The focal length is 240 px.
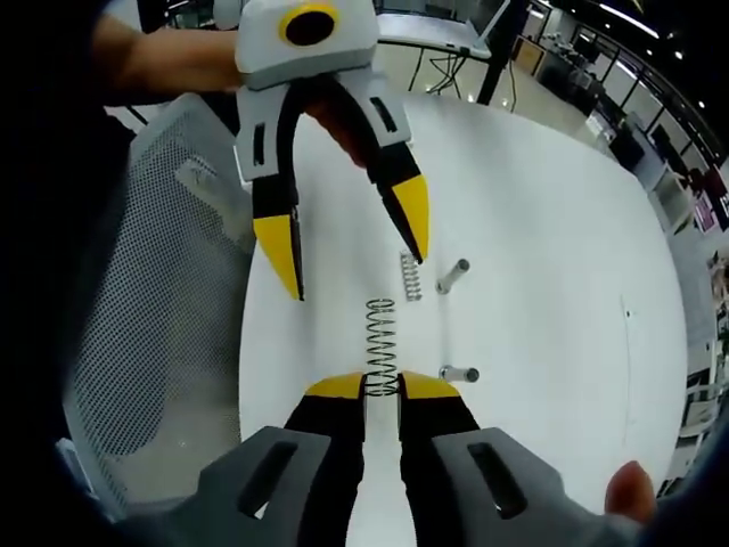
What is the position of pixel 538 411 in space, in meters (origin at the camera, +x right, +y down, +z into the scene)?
(0.185, 0.158, 0.190)

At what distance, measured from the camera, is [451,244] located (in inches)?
10.38

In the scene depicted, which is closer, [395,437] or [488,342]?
[395,437]

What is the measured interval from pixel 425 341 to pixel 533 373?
13.7cm

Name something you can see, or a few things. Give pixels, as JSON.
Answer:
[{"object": "spring", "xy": [382, 343]}]

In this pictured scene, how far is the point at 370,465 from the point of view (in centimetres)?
17.0

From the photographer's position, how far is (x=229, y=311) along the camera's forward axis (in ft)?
0.84

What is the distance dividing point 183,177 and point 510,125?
58.5cm

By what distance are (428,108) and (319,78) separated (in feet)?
1.22

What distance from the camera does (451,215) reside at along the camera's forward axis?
28.0cm

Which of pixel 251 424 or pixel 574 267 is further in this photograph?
pixel 574 267

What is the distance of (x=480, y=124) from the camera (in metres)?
0.38

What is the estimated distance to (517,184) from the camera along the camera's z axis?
0.32 m

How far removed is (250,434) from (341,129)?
273 millimetres

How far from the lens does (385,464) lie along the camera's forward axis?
17.1 cm

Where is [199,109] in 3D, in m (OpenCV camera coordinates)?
(-0.186, -0.173, 0.164)

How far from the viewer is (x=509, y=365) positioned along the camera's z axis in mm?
213

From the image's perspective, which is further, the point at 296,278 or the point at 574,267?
the point at 574,267
